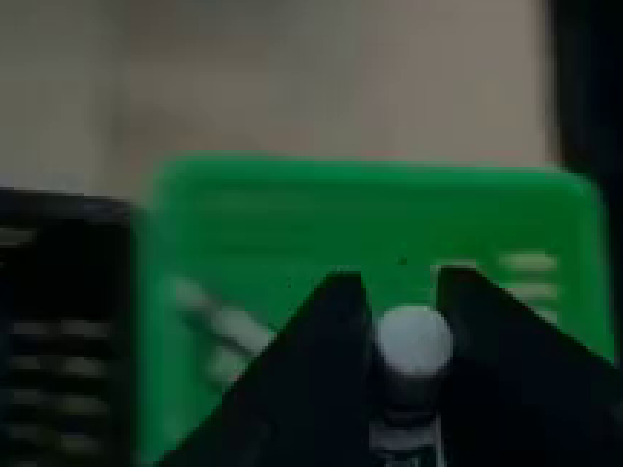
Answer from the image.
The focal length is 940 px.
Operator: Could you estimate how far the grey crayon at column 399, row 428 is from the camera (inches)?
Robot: I'd estimate 3.8 in.
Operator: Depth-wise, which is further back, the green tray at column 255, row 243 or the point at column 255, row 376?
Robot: The green tray at column 255, row 243.
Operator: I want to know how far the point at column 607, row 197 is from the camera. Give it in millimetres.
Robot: Close to 307 mm.
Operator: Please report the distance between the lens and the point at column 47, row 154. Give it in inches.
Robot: 8.4 in.
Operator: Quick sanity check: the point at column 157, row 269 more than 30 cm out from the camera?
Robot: no
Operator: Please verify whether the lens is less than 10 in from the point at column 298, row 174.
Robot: yes
